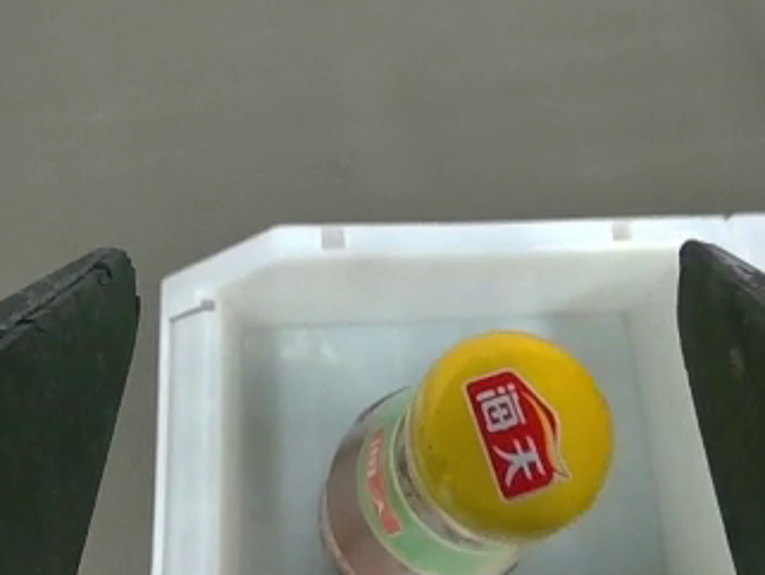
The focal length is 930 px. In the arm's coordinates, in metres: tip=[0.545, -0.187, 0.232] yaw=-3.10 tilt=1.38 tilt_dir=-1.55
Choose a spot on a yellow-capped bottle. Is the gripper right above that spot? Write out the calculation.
Yellow-capped bottle: pixel (482, 459)
Going straight down, the gripper lands at: (344, 484)
Error right in the picture ~ 0.014 m
Error up in the picture ~ -0.028 m (measured parallel to the ground, though from here the point appears above the landing spot)
Picture right, in the arm's axes = (cos(yaw), sin(yaw)) = (cos(-3.10), sin(-3.10)) = (-0.999, -0.042)
Picture up, in the arm's axes = (-sin(yaw), cos(yaw)) = (0.042, -0.999)
Move = error right * picture right + error up * picture up = 0.014 * (-0.999, -0.042) + (-0.028) * (0.042, -0.999) = (-0.015, 0.027) m
Goal = tip + move = (0.545, -0.187) + (-0.015, 0.027) = (0.530, -0.160) m
Distance to move = sqrt((-0.015)**2 + 0.027**2) = 0.031 m
Lined up (within 0.02 m)? 0.031 >= 0.02, so no
